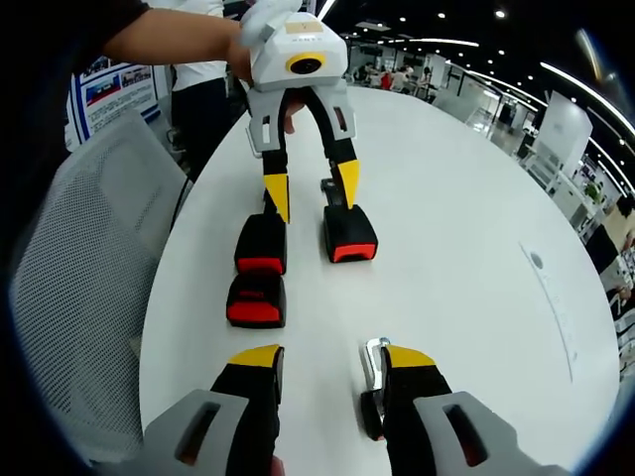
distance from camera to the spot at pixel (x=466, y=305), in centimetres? 19.6 centimetres
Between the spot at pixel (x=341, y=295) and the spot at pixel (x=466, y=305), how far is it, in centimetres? 14.9 centimetres
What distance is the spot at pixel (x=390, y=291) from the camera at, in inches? 8.2 inches
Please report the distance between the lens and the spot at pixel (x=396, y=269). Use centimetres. 22.5 centimetres
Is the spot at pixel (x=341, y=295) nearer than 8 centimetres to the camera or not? no
